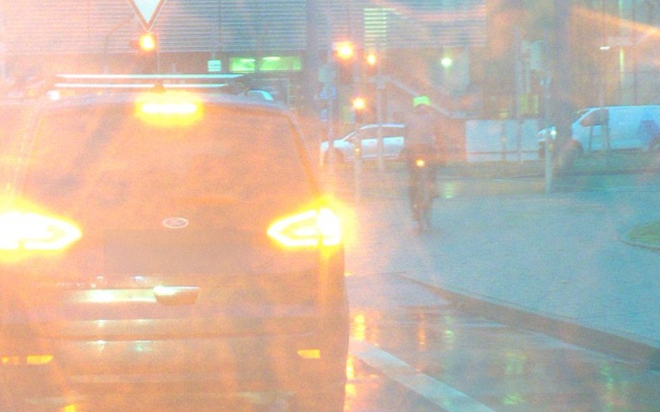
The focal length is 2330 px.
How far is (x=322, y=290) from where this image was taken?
10.7 m

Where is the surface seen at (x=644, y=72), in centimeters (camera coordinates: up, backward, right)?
(100, -1742, 236)

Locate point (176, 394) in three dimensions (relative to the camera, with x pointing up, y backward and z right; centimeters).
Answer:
(-85, -1060, -70)

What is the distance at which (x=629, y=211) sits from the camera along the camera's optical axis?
56.6ft

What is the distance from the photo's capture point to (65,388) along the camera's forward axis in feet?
34.5

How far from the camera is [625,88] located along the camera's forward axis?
56.7ft

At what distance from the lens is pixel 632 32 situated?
56.9 ft

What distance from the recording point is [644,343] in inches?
676

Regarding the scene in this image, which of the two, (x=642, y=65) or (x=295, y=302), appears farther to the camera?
(x=642, y=65)

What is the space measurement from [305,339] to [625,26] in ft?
23.6

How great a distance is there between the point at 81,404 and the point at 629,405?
24.6 ft

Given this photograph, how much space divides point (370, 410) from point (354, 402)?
0.10 meters

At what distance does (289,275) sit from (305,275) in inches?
3.7

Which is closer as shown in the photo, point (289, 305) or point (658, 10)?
point (289, 305)

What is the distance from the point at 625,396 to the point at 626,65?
2440 mm

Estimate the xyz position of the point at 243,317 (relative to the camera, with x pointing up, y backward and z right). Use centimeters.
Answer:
(-51, -1063, -40)

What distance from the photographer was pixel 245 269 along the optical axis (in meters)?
10.6

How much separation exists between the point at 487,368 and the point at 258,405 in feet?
3.49

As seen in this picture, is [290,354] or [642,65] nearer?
[290,354]

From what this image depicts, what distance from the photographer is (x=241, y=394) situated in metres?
10.6

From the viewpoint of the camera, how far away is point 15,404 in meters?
10.5
